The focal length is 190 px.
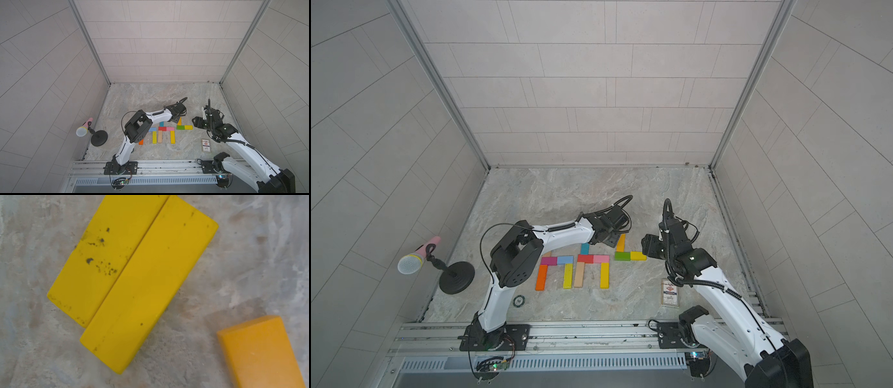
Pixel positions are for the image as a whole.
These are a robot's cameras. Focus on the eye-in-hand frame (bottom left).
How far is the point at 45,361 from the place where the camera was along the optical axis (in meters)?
0.115

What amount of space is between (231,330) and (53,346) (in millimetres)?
101

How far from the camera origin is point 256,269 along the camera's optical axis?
0.104 m

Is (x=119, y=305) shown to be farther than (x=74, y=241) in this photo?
No

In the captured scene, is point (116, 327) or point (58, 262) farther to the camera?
point (58, 262)

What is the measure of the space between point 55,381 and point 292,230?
155mm

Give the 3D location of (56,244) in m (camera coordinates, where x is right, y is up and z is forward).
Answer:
(-0.060, 0.027, 0.119)

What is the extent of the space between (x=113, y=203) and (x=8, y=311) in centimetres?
9.1

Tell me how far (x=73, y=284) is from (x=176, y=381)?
7.4cm

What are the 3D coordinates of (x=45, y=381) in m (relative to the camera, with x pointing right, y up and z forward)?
(-0.067, -0.051, 0.114)

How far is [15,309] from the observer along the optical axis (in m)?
0.119

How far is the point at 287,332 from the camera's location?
10.1cm

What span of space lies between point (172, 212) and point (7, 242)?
0.346 feet

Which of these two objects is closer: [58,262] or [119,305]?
[119,305]

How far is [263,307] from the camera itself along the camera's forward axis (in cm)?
10.3

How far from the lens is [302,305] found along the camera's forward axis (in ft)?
0.330

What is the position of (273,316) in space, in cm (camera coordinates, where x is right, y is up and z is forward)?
(5.8, -1.2, 9.4)

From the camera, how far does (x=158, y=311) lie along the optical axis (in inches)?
3.69

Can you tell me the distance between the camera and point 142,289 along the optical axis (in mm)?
96

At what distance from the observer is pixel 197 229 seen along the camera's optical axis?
0.310 feet

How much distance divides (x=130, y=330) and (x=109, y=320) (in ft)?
0.039
